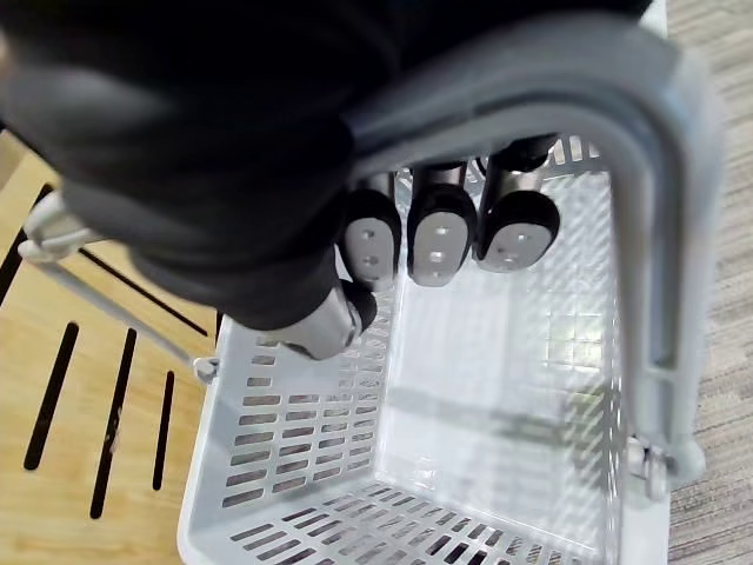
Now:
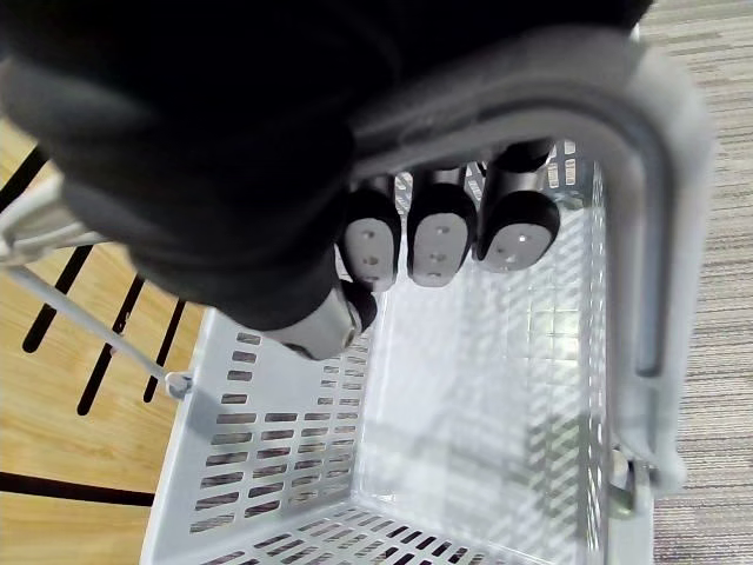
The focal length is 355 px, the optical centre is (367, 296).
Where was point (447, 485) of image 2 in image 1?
[455, 474]
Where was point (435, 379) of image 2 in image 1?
[420, 379]
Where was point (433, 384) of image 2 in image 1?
[419, 384]
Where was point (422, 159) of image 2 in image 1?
on the gripper
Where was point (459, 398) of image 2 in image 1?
[445, 390]
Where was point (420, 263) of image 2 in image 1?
on the gripper
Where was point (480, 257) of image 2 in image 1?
on the gripper
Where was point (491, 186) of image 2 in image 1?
on the gripper
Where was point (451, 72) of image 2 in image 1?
on the gripper
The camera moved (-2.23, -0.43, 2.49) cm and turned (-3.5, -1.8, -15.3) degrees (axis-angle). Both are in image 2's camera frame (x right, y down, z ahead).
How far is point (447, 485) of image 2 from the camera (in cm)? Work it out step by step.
Match in image 1: (455, 474)
Lens distortion: small
Without the rotation = (455, 474) rotated by (3.5, 1.8, 15.3) degrees = (418, 467)
Parallax in x = 418 - 447 = -29 px
Pixels from centre = 418 - 367 = 51 px
Depth = (focal length · move right - pixels from centre · move ahead) / parallax = (355 · (-2.23) - 51 · 2.49) / (-29) = (-791.65 - 126.99) / (-29) = -918.64 / (-29) = 31.7 cm
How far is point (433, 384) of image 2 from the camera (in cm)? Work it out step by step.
Match in image 1: (419, 384)
Lens distortion: small
Without the rotation = (419, 384) rotated by (3.5, 1.8, 15.3) degrees = (407, 374)
Parallax in x = 407 - 433 = -26 px
Pixels from centre = 407 - 367 = 40 px
Depth = (focal length · move right - pixels from centre · move ahead) / parallax = (355 · (-2.23) - 40 · 2.49) / (-26) = (-791.65 - 99.6) / (-26) = -891.25 / (-26) = 34.3 cm
